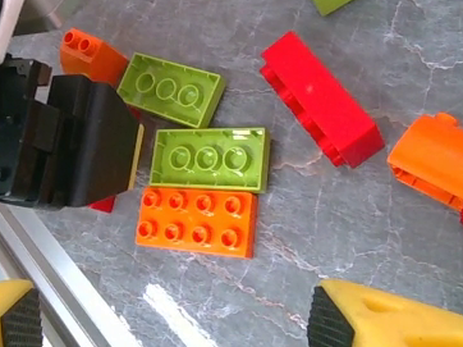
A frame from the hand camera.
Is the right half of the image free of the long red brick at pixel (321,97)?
No

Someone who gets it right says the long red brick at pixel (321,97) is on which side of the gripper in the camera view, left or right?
Right

